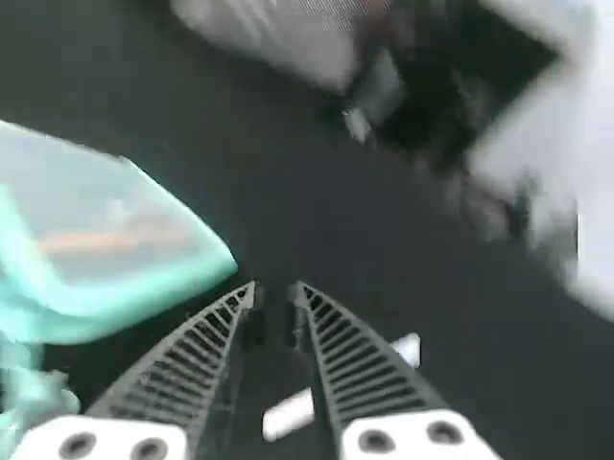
Which one is less deep in the scene, the point at (219, 56) or the point at (316, 310)?
Options: the point at (219, 56) | the point at (316, 310)
Answer: the point at (316, 310)
So which is further, the point at (88, 446) or the point at (179, 66)?
Options: the point at (88, 446) | the point at (179, 66)
Answer: the point at (179, 66)
Depth reading at the point at (362, 184)?
Options: 87 centimeters | 60 centimeters | 42 centimeters
Answer: 42 centimeters
If you stretched a string from the point at (362, 184) straight to the point at (316, 310), how long would it be?
Options: 10 centimeters | 18 centimeters | 31 centimeters
Answer: 31 centimeters
camera to the point at (398, 371) longer than camera to the point at (291, 264)?
Options: Yes | No
Answer: No
